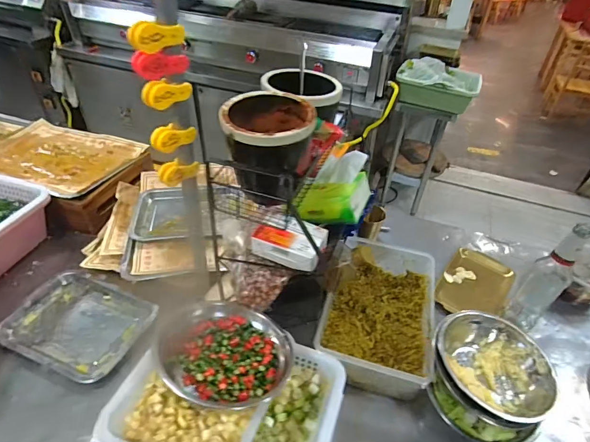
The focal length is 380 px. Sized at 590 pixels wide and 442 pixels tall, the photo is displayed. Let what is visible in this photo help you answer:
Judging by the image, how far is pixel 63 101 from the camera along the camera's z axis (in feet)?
6.898

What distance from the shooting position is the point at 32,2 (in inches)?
74.09

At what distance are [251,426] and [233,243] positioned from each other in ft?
0.855

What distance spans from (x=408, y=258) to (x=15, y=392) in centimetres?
74.2

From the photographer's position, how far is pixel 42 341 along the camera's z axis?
70.9 cm

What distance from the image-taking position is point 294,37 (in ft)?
5.692

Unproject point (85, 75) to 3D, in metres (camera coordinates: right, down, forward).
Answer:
(-1.057, -0.741, 1.980)

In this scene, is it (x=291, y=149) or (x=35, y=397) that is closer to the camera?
(x=291, y=149)

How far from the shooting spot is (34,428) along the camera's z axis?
2.004 ft

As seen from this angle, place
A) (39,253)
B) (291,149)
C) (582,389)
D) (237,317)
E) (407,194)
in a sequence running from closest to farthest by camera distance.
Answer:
(291,149) < (237,317) < (582,389) < (39,253) < (407,194)

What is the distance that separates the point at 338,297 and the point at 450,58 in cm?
153.3

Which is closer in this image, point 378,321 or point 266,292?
point 266,292

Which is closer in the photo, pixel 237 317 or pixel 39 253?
pixel 237 317

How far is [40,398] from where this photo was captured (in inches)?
25.23

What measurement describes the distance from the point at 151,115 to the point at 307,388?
1.767 metres

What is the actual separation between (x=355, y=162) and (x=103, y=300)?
57.2 cm

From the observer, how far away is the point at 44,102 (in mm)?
2110

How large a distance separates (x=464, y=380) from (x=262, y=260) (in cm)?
36.4

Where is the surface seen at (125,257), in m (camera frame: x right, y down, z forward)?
(-0.347, 0.075, 0.797)

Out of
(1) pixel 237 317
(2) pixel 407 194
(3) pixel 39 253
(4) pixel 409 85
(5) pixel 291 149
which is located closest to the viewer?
(5) pixel 291 149

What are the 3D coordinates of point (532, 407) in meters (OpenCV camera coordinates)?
(0.363, 0.284, 0.556)

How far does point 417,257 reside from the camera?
782 mm

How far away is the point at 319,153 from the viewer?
0.577 metres
